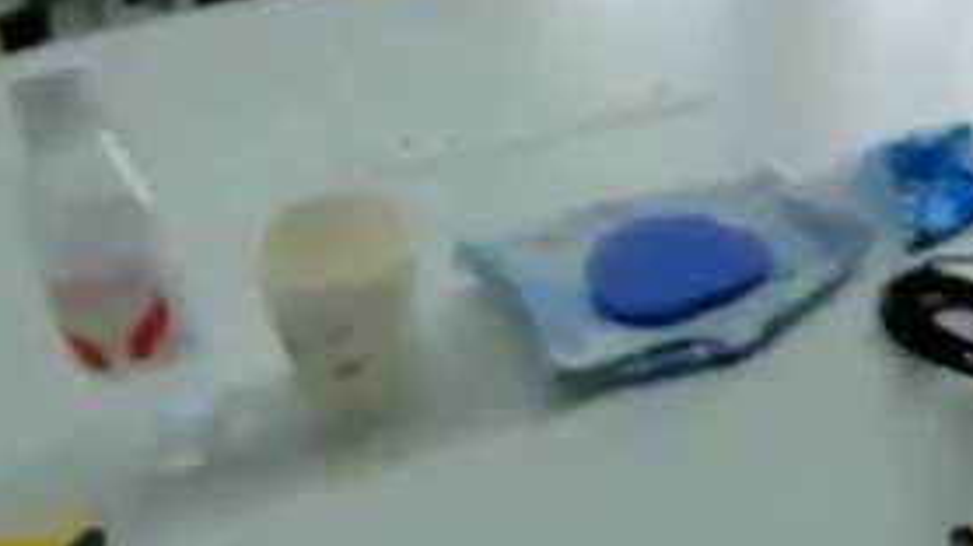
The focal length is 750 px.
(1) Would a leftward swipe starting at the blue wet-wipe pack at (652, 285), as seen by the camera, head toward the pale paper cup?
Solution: yes
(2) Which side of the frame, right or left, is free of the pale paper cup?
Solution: right
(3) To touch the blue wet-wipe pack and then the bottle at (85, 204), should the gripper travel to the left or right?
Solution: left
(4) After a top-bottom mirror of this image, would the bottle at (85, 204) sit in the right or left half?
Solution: left
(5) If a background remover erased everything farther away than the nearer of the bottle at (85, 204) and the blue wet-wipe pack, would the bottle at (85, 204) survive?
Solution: yes
